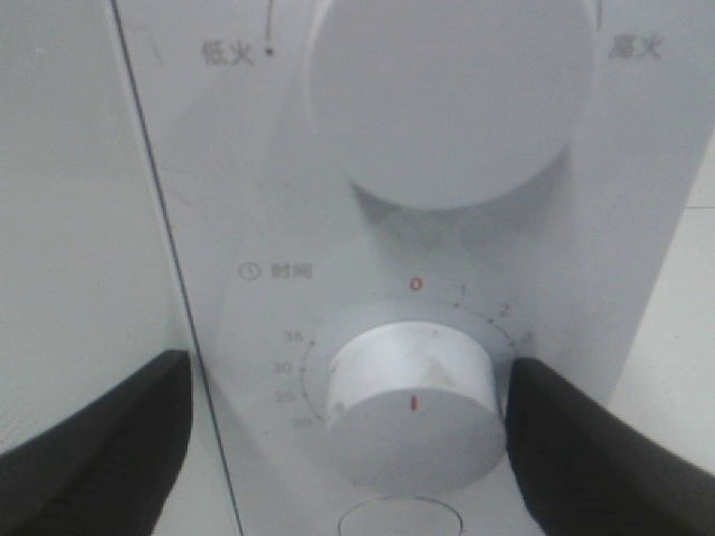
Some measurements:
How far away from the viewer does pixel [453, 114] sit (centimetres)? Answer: About 7.2 cm from the camera.
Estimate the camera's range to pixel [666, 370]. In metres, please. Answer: Looks like 0.270 m.
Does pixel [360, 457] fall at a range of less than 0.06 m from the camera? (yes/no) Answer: No
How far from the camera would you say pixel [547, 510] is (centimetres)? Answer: Its depth is about 10.6 cm.
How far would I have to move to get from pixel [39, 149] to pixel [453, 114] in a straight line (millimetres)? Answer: It comes to 67 mm.
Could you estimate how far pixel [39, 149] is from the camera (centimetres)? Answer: It's 9.2 cm away.
